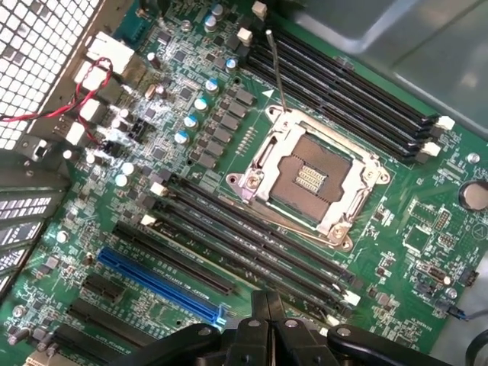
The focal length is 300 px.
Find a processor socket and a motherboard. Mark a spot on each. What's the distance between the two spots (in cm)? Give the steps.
Processor socket: pixel (305, 179), depth ≈ 21.6 cm
Motherboard: pixel (427, 229), depth ≈ 22.1 cm
Offset across the image ≈ 9.9 cm
Depth offset = 22.1 - 21.6 = 0.5 cm
Straight-line distance = √(offset across the image² + depth offset²) = √(9.9² + 0.5²) = 9.9 cm
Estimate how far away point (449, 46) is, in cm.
16.4
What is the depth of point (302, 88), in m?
0.215
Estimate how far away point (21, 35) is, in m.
0.136
